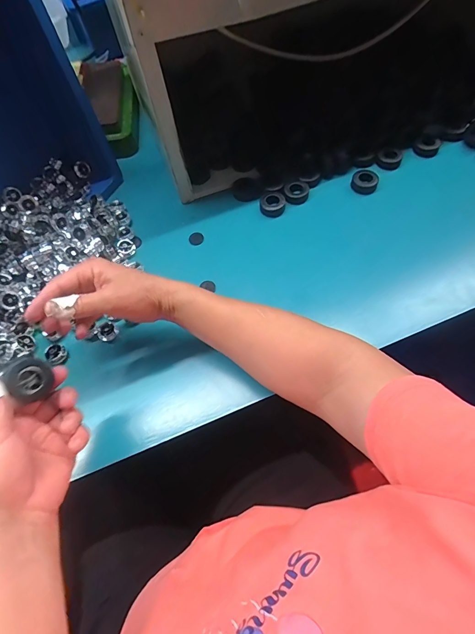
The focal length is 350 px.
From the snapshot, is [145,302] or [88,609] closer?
[145,302]

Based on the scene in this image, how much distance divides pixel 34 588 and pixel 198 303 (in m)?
0.254

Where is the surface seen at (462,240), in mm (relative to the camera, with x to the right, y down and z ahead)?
(455, -154, 718)

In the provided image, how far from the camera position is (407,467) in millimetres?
267

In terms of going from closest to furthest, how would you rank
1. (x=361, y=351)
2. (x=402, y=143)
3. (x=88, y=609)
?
1. (x=361, y=351)
2. (x=88, y=609)
3. (x=402, y=143)

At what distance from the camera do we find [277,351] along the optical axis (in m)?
0.348

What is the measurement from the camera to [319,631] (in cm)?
19.2

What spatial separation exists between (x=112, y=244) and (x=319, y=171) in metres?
0.335

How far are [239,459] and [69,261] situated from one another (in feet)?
1.223

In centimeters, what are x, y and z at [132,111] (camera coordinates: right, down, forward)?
(-19.1, -37.4, 64.7)

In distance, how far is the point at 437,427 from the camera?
0.264 meters

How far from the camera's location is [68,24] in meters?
0.808

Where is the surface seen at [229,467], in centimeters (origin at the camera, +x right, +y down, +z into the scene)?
(-1.1, 22.7, 53.8)

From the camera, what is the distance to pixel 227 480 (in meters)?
0.536

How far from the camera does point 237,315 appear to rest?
14.19 inches

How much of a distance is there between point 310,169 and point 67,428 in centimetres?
49.9

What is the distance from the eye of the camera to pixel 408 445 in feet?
0.885

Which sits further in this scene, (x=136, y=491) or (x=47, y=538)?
(x=136, y=491)

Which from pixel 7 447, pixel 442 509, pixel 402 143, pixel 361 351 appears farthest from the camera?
pixel 402 143

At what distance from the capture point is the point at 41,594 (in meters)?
0.249

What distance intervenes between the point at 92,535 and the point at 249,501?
222mm

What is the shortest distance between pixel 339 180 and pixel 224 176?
0.600ft

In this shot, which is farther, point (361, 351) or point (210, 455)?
point (210, 455)
